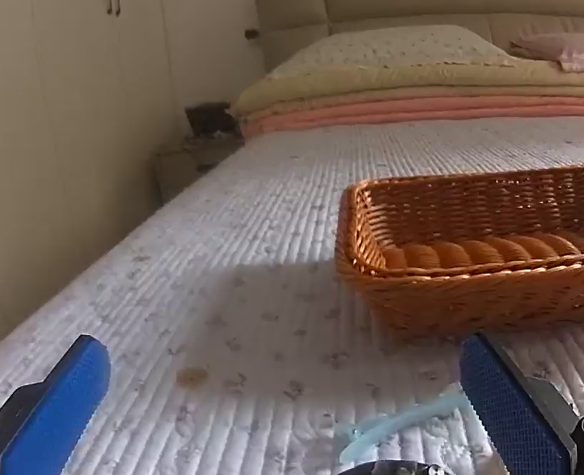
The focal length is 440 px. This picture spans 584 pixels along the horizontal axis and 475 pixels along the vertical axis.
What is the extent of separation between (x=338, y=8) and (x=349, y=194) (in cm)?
153.8

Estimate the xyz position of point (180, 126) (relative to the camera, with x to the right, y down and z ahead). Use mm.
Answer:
(-553, -547, 2070)

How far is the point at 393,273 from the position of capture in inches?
8.83

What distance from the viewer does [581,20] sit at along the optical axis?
1.40 meters

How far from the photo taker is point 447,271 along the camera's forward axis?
0.22 m

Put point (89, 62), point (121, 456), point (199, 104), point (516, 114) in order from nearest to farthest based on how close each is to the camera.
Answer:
point (121, 456)
point (516, 114)
point (89, 62)
point (199, 104)

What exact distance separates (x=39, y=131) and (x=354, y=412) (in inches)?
50.14

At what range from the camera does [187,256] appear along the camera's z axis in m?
0.44

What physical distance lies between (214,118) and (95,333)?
70.28 inches

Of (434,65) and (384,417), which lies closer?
(384,417)

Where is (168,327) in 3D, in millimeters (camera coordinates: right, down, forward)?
(-92, 68, 315)

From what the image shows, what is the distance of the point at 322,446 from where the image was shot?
19.7 cm

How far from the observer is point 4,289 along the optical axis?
98.6cm

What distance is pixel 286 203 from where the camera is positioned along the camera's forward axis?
0.57m

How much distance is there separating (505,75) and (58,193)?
1380mm

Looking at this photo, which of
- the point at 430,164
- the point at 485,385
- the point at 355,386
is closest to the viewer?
the point at 485,385

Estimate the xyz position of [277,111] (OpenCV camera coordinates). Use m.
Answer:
(-0.041, -0.354, 1.206)

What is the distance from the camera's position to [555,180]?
34.9 centimetres

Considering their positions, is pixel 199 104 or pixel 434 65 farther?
pixel 199 104

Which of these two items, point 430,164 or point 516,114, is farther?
point 516,114

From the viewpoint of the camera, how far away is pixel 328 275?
0.37m

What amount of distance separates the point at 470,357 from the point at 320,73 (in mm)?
1166

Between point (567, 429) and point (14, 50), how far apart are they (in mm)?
1376
